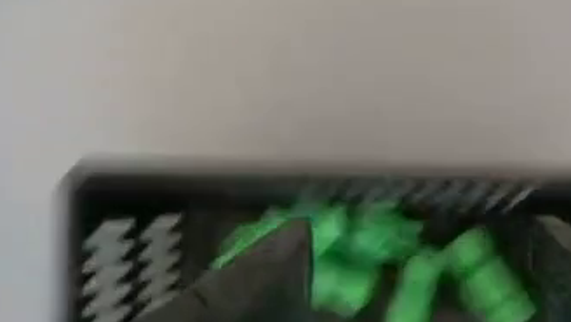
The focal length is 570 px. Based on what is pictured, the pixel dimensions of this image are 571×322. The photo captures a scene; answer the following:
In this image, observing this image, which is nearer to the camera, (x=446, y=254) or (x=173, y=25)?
(x=446, y=254)

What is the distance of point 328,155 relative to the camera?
209mm

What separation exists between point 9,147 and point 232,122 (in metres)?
0.096

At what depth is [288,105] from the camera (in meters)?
0.214

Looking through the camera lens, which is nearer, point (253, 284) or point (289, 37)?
point (253, 284)

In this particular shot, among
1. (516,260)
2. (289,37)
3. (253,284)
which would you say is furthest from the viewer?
(289,37)

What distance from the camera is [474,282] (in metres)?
0.182

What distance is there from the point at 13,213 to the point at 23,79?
55 millimetres

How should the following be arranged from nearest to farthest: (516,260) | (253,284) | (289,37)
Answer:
(253,284) → (516,260) → (289,37)

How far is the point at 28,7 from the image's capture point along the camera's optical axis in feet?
0.807

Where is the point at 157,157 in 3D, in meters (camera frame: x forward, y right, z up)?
(0.230, -0.048, 0.002)

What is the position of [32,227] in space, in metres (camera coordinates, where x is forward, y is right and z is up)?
(0.246, -0.100, -0.026)

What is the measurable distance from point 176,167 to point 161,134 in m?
0.015

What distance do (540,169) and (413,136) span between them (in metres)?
0.046

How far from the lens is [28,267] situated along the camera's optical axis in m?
0.247

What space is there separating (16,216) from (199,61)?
0.099 meters

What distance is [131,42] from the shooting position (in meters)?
0.233

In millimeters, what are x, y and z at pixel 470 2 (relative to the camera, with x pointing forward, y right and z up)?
(193, 66, 57)

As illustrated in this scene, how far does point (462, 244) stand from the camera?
0.187 m

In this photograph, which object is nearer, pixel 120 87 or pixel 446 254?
pixel 446 254

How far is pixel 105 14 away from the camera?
0.236 metres

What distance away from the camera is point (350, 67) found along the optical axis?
8.13 inches

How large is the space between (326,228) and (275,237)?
0.099 meters
